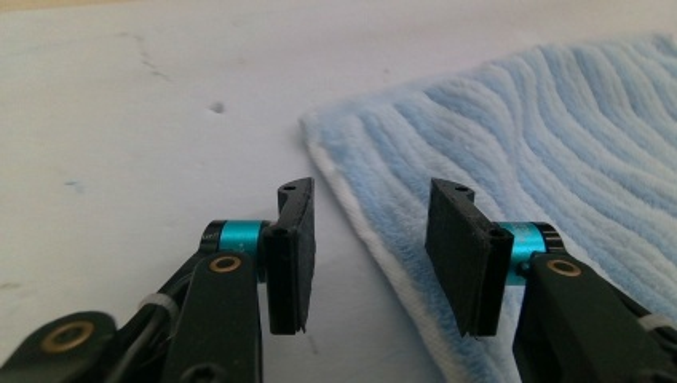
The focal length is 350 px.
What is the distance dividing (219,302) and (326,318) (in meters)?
0.050

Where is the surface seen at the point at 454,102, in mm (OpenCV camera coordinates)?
(54, -40, 158)

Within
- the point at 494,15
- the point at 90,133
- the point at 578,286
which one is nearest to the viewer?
the point at 578,286

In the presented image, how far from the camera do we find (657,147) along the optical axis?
16.3 cm

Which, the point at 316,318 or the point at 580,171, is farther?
the point at 580,171

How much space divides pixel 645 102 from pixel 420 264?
0.177 metres

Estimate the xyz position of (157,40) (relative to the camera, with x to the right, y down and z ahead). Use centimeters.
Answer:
(-8.6, -7.2, 16.5)

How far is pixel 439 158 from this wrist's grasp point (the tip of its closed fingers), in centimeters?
3.7

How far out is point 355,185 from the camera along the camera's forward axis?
0.112 m

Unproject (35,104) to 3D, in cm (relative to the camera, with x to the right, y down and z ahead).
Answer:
(-11.7, -3.3, 13.3)

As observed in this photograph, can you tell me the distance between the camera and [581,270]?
0.219 feet

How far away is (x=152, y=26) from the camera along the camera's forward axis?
0.562 feet

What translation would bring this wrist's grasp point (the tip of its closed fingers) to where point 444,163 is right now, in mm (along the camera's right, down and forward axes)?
(29, -16, 14)

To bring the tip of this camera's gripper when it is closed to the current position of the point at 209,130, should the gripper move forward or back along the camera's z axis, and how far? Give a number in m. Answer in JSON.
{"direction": "forward", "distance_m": 0.024}

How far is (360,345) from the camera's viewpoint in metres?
0.098

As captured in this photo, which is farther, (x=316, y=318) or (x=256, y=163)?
(x=256, y=163)

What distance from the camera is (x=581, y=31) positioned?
0.237 m

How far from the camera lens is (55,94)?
0.450ft

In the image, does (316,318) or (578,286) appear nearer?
(578,286)

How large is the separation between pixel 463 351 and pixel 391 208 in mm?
43

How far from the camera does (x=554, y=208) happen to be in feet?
0.401

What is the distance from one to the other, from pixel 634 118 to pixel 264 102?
0.185 meters

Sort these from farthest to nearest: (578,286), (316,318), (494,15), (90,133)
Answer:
(494,15), (90,133), (316,318), (578,286)

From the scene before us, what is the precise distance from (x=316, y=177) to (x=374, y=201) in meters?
0.021

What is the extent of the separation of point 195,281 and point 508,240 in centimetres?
6.0

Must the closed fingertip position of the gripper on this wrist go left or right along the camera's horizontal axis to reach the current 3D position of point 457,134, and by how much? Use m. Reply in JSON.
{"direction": "right", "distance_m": 0.038}

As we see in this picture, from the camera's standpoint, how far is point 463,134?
5.55 inches
